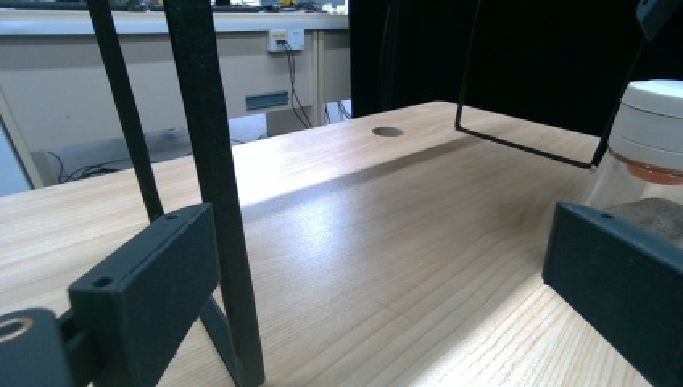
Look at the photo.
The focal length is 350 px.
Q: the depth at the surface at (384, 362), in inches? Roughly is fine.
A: Looks like 8 in.
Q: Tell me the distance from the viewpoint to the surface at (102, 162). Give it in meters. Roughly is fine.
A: The depth is 2.12 m.
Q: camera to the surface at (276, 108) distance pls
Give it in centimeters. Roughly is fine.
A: Estimated at 208 cm.
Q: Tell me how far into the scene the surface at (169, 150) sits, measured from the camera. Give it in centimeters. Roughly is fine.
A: Roughly 226 cm from the viewpoint.
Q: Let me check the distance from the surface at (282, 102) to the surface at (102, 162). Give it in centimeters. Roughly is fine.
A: Roughly 116 cm in a straight line.
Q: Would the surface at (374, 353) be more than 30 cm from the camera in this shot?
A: no
